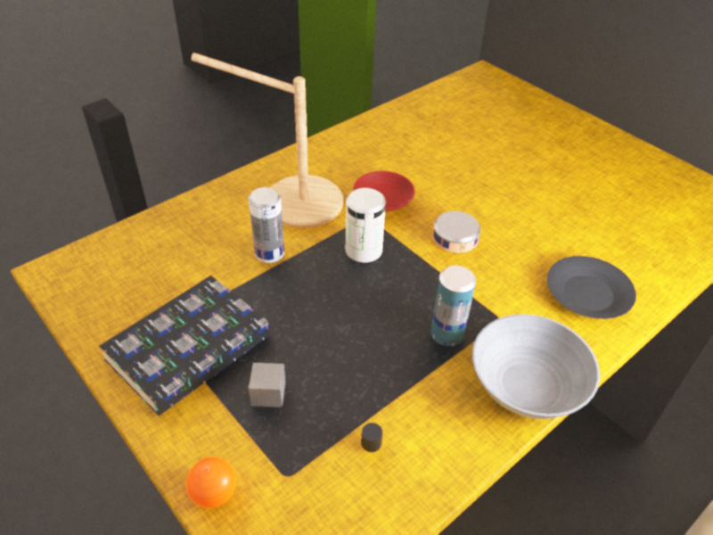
How far is the bowl near [389, 187] from where the picture was taken (millimetres)?
Its depth is about 1320 millimeters.
How far is the plate near [591, 287] away from the bowl near [389, 187] (millimetres)?
Around 433 millimeters.
Looking at this photo, what's the depth of the spot at pixel [103, 191] (millimetres)?
Roughly 2684 millimeters from the viewpoint.
Tell me the distance from the viewpoint to the plate near [591, 287]. Give it in millimetres.
It's about 1137 millimeters away.
Give me the range from the camera to the spot at pixel [298, 215]. Give it in millimetres.
The depth is 1239 millimeters.
